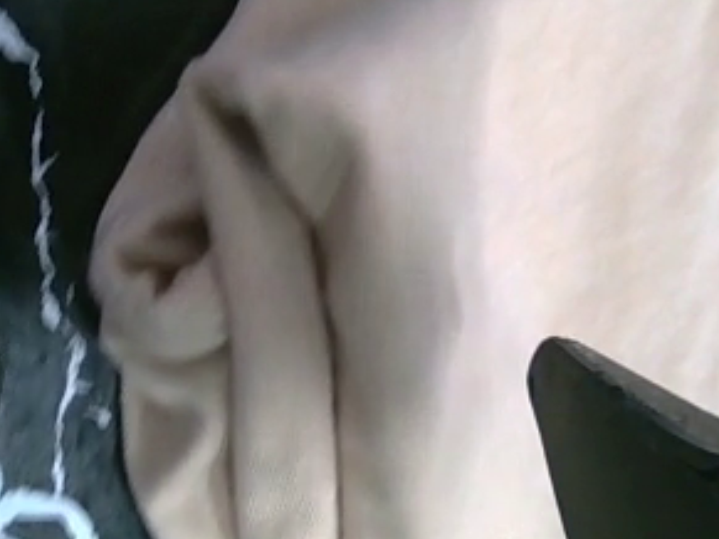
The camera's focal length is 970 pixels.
> Distance between the spot at pixel (512, 290) and the spot at pixel (386, 278) please
Use centimeters. Roughly is fine. Leave out the unit.
4
> Please tell me the depth of the spot at pixel (658, 87) as seen from the camera. Use centimeters. Roughly is fine. Leave out the unit.
20
> Say how far the spot at pixel (651, 258) is from the spot at pixel (245, 483). Use centimeters. Roughly is fine. Leave out the unit.
11
> Of the spot at pixel (386, 278) and the spot at pixel (512, 290), which sits deeper in the scene?
spot at pixel (512, 290)
> Which is at less depth: the spot at pixel (651, 258) or the spot at pixel (339, 221)?
spot at pixel (339, 221)
> For this image, determine the depth of the spot at pixel (245, 483). Use centimeters. Roughly is fine. Leave out the unit.
16
> What's the 3D distance the spot at pixel (475, 21) to the spot at pixel (339, 221), in centimeters? Roughly is fine. Leave out the unit.
4
> Tell me the distance from the camera to the spot at pixel (475, 21). Use centimeters. Roughly is fine. Leave out the unit.
15
